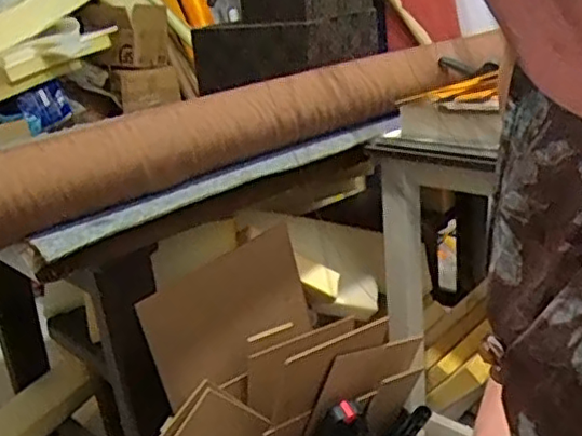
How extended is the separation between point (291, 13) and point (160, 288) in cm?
72.7

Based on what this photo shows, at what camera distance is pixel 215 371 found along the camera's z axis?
111.0 centimetres

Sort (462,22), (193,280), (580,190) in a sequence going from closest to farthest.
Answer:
(580,190) → (193,280) → (462,22)

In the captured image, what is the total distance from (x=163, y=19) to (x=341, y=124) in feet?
5.978

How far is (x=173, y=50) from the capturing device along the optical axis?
2.836 m

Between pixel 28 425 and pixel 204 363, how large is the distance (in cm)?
46.6

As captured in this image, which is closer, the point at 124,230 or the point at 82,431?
the point at 124,230

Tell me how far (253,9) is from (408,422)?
35.05 inches

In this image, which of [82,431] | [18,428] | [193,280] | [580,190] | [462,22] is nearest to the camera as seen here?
[580,190]

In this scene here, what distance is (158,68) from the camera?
2.711 m

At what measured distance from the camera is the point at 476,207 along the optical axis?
174.3 cm

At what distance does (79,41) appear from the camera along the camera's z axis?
7.639 ft

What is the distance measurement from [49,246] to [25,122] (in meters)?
1.576

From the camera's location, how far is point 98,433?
1.456 meters

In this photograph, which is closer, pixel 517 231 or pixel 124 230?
pixel 517 231

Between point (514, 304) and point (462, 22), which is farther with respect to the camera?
point (462, 22)

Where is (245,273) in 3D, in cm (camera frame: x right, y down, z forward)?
(-7.8, 9.5, 115.3)

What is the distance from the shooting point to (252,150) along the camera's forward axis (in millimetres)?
1092

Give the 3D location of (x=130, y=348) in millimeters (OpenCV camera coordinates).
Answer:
(-251, 203, 1040)

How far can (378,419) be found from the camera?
1.149 m

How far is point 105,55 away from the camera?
2492mm

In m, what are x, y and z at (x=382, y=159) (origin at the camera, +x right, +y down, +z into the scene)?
(0.165, -0.106, 1.226)

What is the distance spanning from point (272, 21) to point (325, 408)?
0.822 metres
